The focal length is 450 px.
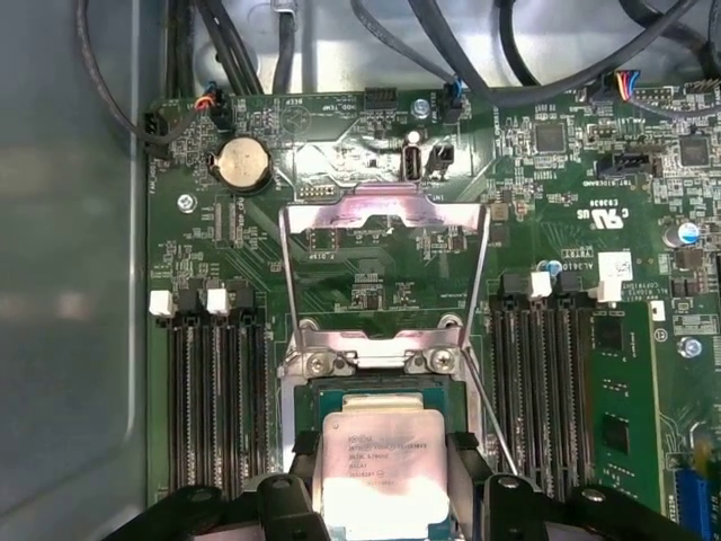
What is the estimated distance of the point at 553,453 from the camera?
0.167 m

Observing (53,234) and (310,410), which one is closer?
(53,234)

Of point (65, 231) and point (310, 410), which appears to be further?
point (310, 410)

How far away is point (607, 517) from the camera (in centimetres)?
9.7

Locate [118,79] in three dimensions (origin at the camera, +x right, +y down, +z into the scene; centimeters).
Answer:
(-8.8, -7.2, 16.3)

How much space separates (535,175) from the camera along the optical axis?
0.585 ft

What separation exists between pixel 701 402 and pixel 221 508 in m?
0.178

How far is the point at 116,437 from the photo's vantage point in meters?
0.156

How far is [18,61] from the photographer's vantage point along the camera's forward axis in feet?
0.373

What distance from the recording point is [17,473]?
0.363 feet

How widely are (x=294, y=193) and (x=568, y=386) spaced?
0.422 feet

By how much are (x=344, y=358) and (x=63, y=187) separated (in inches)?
4.17

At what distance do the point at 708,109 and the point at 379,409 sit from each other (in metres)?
0.170

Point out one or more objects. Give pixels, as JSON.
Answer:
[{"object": "cpu cover", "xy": [382, 212]}]

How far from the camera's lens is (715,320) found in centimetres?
17.3

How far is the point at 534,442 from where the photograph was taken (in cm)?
16.8

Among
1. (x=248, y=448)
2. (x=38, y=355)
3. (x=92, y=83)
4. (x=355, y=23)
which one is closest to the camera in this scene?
(x=38, y=355)

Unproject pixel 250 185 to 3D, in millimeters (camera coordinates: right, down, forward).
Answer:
(-41, -35, 172)
